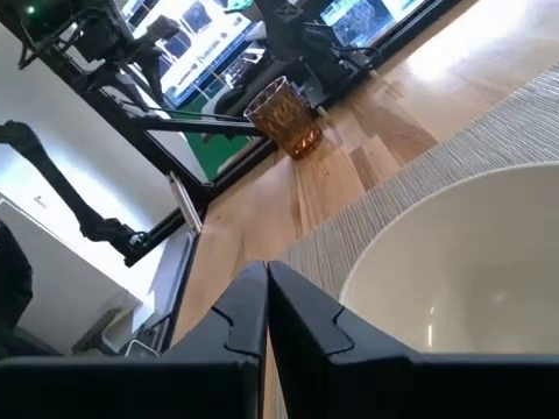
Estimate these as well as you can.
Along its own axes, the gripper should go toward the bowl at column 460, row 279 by 12.4 cm right and 6.3 cm down.
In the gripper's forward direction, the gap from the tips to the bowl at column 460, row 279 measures 10.1 cm.
